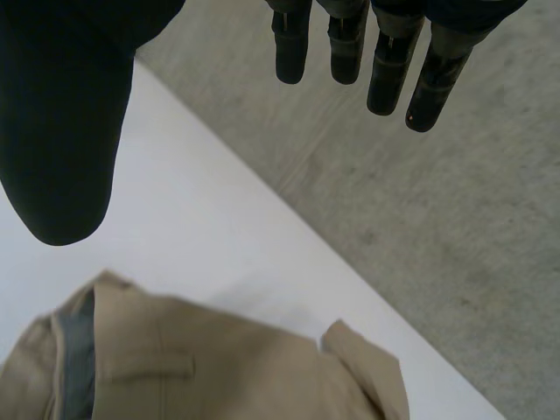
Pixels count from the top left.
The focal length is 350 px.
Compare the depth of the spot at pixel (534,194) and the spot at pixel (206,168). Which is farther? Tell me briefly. The spot at pixel (206,168), it's more distant.
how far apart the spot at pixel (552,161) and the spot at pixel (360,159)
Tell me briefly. Just about 304 mm.
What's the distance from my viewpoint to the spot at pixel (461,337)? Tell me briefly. 634 mm.
